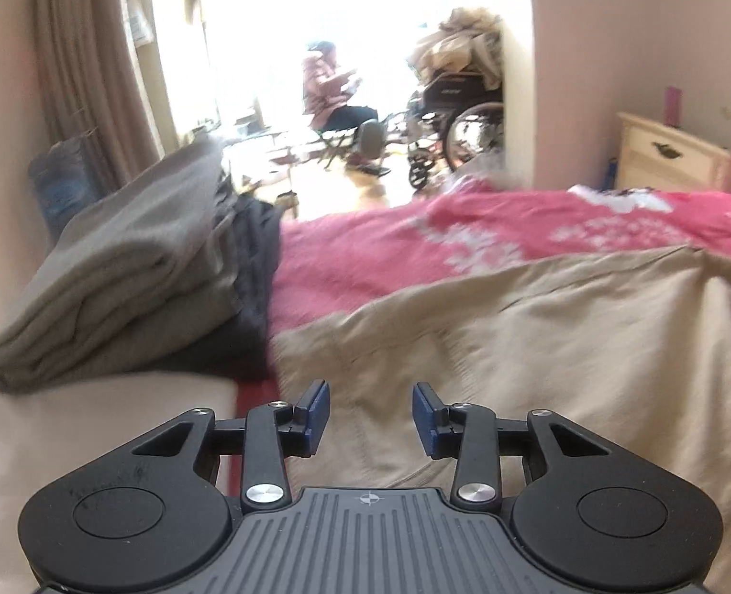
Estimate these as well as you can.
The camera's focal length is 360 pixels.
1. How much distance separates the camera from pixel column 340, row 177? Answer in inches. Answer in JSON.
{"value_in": 89.3}
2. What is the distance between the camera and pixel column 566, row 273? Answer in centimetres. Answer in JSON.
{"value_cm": 25.5}
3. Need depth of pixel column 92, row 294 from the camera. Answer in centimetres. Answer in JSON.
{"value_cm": 17.1}
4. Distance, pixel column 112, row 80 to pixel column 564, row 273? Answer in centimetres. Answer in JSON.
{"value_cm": 137.3}
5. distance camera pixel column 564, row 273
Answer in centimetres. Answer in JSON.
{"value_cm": 25.6}
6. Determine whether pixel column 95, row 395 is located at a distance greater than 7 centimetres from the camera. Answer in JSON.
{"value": true}
